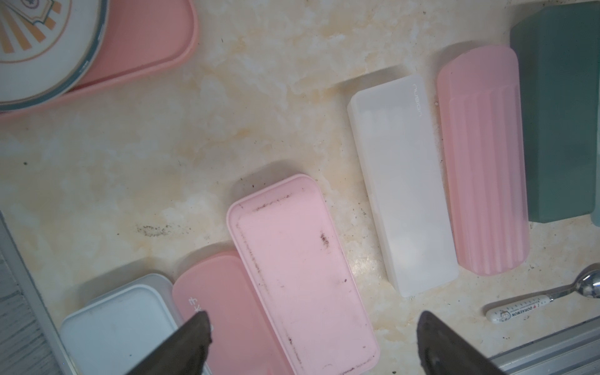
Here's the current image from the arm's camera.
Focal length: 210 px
Going from the pink case at <478, 80> to the green case at <555, 39>, what are the camera-frame left/right, up/down and forward/back distances? Use centimetres.
Answer:
Right by 6.5 cm, up by 3.2 cm and back by 0.8 cm.
Is the pink case at <478, 80> thinner than 20 cm in width? Write 1 for yes and 0 for no.
Answer:
1
